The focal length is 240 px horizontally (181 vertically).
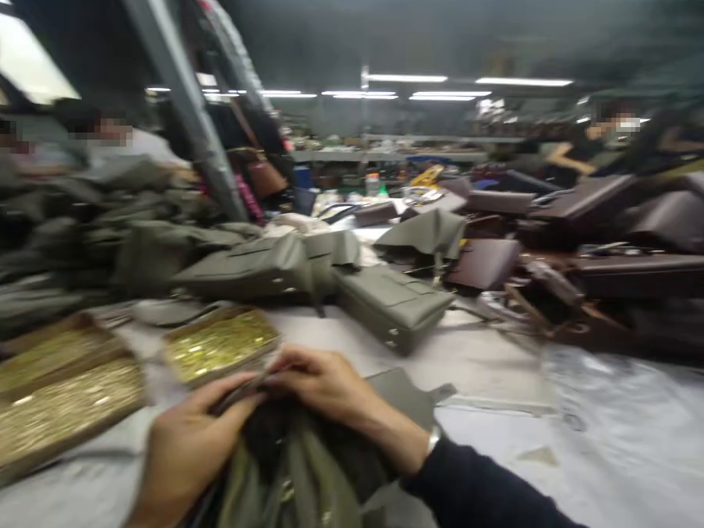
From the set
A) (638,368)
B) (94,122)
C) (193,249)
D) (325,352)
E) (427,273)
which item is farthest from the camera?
(94,122)

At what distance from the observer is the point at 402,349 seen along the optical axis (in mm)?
442

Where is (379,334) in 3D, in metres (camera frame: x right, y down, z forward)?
(0.056, 0.186, 0.483)

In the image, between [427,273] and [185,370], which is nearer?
[185,370]

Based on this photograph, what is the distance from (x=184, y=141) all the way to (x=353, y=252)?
0.61 metres

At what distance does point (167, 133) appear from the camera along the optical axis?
0.70 metres

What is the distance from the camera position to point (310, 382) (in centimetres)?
26.7

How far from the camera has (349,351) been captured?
47.0 cm

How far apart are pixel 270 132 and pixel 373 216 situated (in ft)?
1.69

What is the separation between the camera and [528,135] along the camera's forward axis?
1.98 meters

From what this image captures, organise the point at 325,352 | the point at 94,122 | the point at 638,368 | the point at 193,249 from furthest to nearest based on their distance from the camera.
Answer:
the point at 94,122 > the point at 193,249 > the point at 638,368 > the point at 325,352

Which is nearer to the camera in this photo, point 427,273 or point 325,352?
point 325,352

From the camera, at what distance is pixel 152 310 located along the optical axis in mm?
587

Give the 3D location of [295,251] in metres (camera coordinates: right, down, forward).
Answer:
(-0.122, -0.036, 0.545)

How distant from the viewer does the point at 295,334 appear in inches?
20.65

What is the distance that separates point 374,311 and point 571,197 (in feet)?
2.25

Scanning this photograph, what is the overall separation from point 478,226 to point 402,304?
0.52 m

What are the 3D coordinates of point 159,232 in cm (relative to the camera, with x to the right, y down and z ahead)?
(-42.0, -9.4, 57.0)

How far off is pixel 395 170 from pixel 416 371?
223.5 centimetres

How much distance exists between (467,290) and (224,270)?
59.1cm

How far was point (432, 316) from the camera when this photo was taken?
45.5 cm

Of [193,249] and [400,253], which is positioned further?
[400,253]

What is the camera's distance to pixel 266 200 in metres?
0.86
